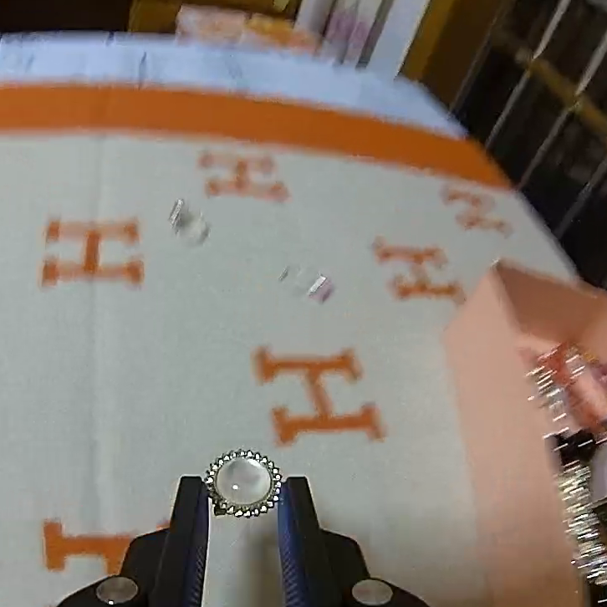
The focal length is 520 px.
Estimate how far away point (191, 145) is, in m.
0.298
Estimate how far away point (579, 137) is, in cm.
56.0
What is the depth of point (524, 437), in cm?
17.0
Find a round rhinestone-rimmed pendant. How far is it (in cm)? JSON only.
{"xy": [243, 482], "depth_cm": 13.2}
